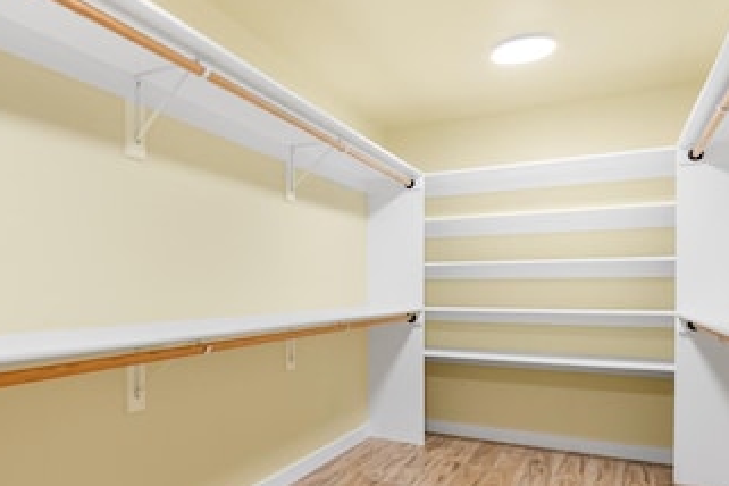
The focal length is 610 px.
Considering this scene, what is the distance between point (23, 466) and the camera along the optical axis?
1.35 meters

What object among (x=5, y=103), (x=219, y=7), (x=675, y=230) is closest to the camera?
(x=5, y=103)

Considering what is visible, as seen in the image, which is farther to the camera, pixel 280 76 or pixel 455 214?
pixel 455 214

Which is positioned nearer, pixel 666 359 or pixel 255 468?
pixel 255 468

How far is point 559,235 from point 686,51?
3.44 feet

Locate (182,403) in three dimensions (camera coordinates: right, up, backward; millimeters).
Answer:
(-629, -554, -1993)

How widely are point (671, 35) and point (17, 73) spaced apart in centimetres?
269

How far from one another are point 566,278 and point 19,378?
10.5 feet

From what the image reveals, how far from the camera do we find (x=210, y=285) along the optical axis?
7.16 ft

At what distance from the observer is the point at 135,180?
180 cm

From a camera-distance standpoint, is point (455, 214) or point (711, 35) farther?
point (455, 214)

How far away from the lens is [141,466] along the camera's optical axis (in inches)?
69.7

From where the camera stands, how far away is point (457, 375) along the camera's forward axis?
3890 millimetres

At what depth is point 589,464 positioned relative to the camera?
11.3 feet

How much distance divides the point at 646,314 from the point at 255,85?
2.32 meters

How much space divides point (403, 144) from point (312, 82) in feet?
3.60

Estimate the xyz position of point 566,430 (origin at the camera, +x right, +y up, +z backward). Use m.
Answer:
(1.07, -1.06, -3.69)

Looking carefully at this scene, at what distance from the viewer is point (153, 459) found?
1827 millimetres

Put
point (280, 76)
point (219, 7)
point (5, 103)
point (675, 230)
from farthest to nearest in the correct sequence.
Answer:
1. point (675, 230)
2. point (280, 76)
3. point (219, 7)
4. point (5, 103)

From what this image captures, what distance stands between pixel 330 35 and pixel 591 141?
5.84 feet

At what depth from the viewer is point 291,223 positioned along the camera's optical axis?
9.31 feet

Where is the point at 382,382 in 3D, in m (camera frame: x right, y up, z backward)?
(0.07, -0.81, -3.60)

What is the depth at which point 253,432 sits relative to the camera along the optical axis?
2.43 metres
